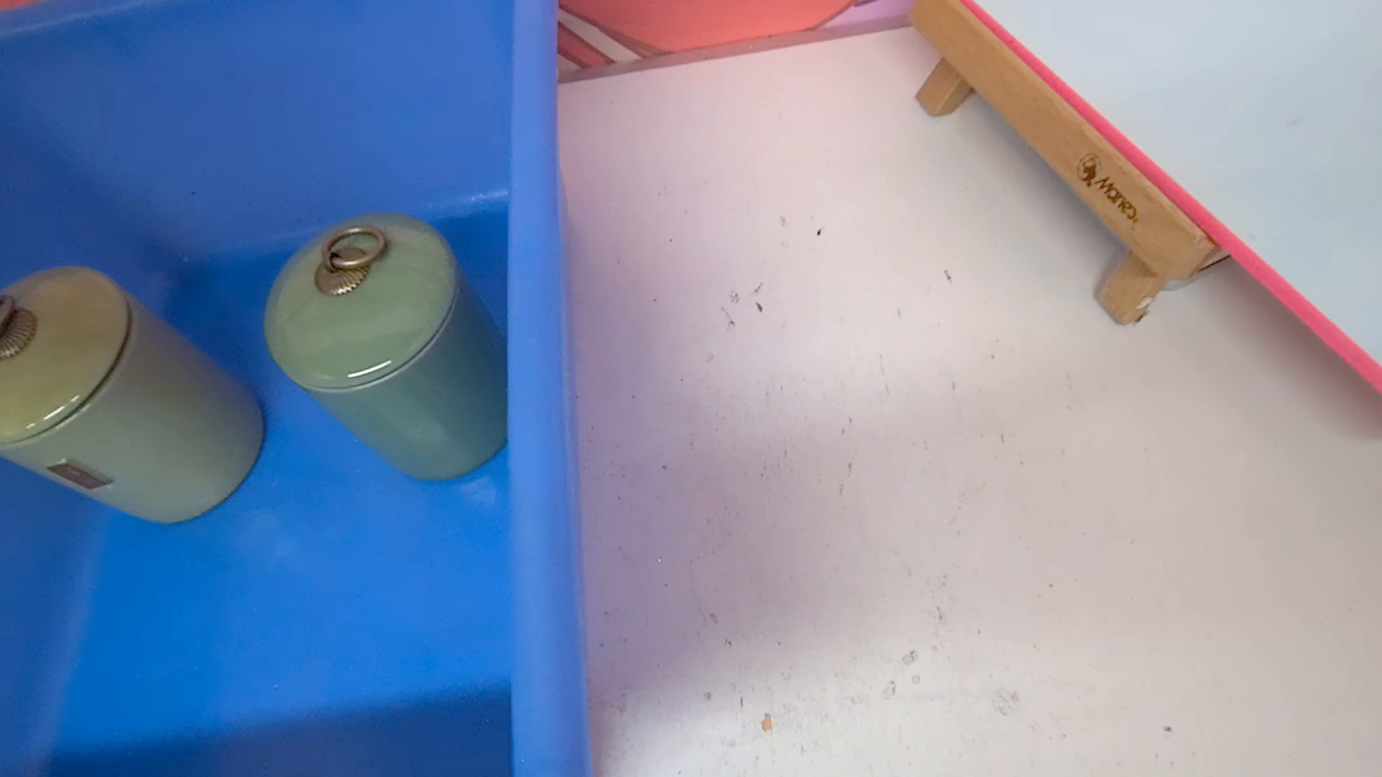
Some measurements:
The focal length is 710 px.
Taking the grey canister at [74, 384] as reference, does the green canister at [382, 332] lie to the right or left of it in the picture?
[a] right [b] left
[a]
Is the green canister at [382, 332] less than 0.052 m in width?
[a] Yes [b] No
[b]
